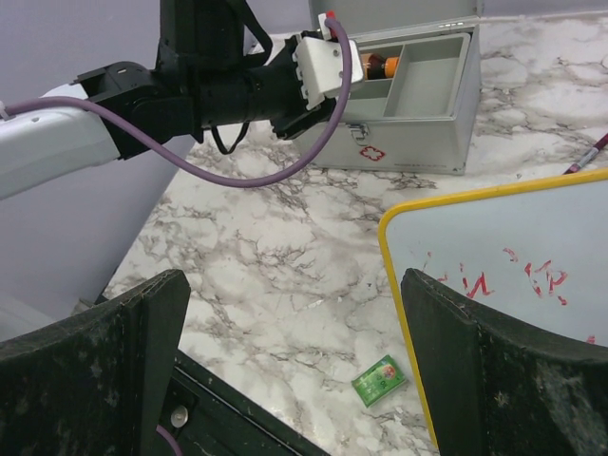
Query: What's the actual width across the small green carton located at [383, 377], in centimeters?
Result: About 3.3 centimeters.
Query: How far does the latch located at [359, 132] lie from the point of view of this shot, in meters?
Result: About 0.497 meters.
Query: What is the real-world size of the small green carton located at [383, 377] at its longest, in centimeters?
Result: About 5.6 centimeters.
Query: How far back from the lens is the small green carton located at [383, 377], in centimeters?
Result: About 43.5 centimeters.
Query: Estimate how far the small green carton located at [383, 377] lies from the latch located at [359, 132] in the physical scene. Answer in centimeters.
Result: About 31.0 centimeters.
